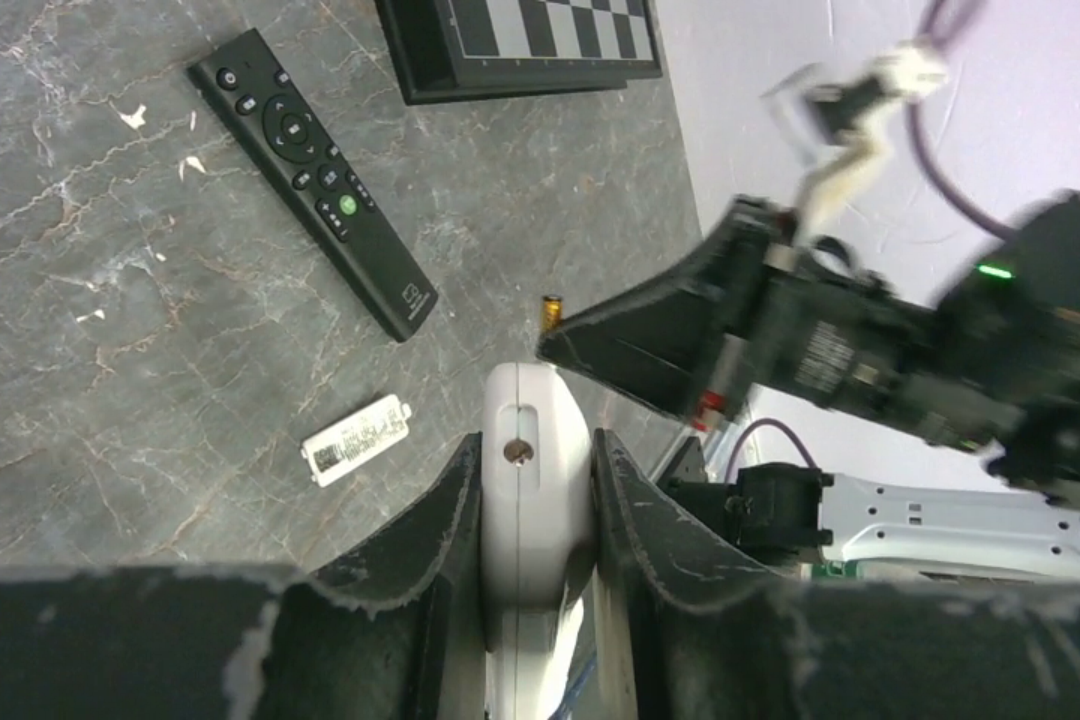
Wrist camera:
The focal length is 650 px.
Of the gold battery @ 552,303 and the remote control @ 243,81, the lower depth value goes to the remote control.
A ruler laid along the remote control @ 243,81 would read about 15 centimetres.
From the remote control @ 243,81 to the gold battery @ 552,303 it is 16 centimetres.
